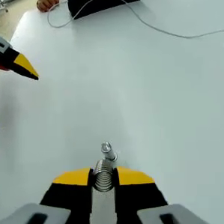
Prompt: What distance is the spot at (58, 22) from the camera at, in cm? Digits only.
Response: 39

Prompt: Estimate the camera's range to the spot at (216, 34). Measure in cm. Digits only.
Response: 31

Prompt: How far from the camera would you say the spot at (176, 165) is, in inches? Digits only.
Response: 8

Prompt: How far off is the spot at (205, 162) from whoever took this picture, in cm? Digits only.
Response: 19

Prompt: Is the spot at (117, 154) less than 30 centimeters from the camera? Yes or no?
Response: Yes

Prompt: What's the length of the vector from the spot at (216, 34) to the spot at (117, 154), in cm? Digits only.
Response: 38

